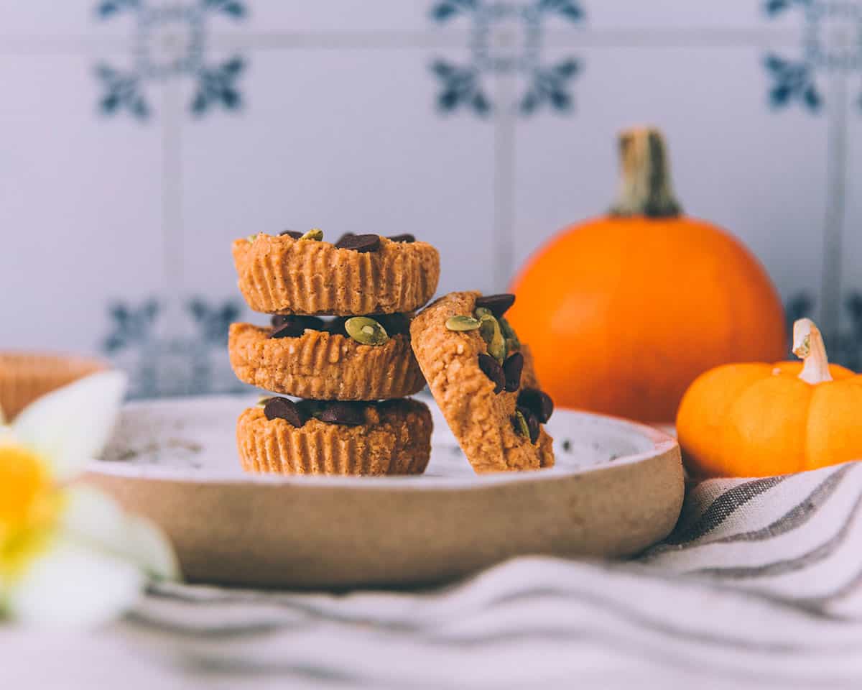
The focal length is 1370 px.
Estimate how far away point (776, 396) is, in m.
0.42
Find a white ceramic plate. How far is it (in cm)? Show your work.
Position in the image: (383, 512)
Opposite edges: (86, 478), (681, 504)
Size in pixels = √((681 - 86)² + (504 - 478)²) = 596 px
True size ≈ 14.7 cm
Distance = focal length · true size / size in pixels = 1370 · 14.7 / 596 = 33.8 cm
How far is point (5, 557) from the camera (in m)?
0.29
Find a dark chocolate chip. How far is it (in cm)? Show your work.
Position in the image: (297, 320)
Opposite edges: (270, 319), (324, 324)
Size in pixels = √((324 - 270)² + (324 - 319)²) = 54 px
True size ≈ 1.6 cm
Distance = focal length · true size / size in pixels = 1370 · 1.6 / 54 = 40.6 cm
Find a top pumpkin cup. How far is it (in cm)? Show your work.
Position in the image: (335, 275)
Opposite edges: (237, 272), (439, 277)
Size in pixels = √((439 - 237)² + (277 - 272)²) = 202 px
True size ≈ 5.9 cm
Distance = focal length · true size / size in pixels = 1370 · 5.9 / 202 = 40.0 cm
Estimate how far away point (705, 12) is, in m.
0.65
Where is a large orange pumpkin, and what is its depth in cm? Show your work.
Position in the image: (641, 299)
Opposite edges: (535, 364), (740, 242)
Size in pixels = √((740 - 535)² + (364 - 242)²) = 239 px
True size ≈ 9.5 cm
Distance = focal length · true size / size in pixels = 1370 · 9.5 / 239 = 54.5 cm
